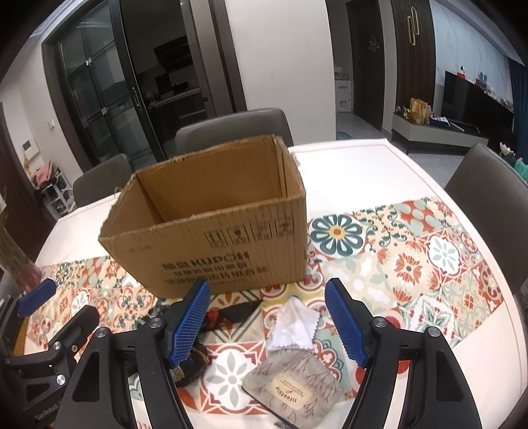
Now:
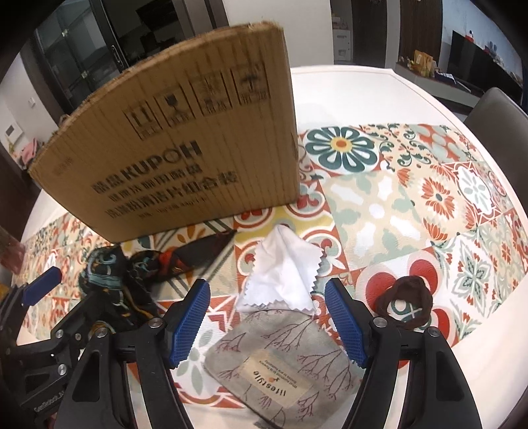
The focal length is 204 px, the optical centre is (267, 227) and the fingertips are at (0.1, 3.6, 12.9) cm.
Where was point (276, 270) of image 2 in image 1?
[291, 326]
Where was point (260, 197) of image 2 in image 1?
[279, 278]
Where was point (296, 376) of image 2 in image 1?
[303, 388]
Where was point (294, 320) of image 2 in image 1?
[302, 355]
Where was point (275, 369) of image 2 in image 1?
[289, 385]
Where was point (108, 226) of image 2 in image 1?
[162, 288]
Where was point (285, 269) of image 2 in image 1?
[296, 325]
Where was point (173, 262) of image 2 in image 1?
[220, 319]
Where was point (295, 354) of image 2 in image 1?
[302, 375]
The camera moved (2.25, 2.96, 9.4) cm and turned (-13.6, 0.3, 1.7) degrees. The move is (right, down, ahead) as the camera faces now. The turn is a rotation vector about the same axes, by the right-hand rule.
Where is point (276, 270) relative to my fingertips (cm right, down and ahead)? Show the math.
In image 1: (291, 326)
Lens distortion: too large to triangulate
Depth: about 13.9 cm
Right of the camera = (x - centre x) * depth / focal length = (276 - 267) * 13.9 / 204 = 0.6 cm
Down from the camera = (y - centre y) * depth / focal length = (270 - 227) * 13.9 / 204 = 2.9 cm
Offset = (right, down, depth) - fingertips = (0.6, 2.9, 13.9) - (0.1, 3.6, 12.9) = (0.5, -0.7, 1.0) cm
Between the fingers? maybe
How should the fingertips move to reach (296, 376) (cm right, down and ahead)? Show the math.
In image 1: (303, 388)
Lens distortion: too large to triangulate
Depth: about 11.0 cm
Right of the camera: about 2.0 cm
Down from the camera: about 10.1 cm
Offset = (right, down, depth) - fingertips = (2.0, 10.1, 11.0) - (0.1, 3.6, 12.9) = (1.9, 6.5, -1.9) cm
Between the fingers? no
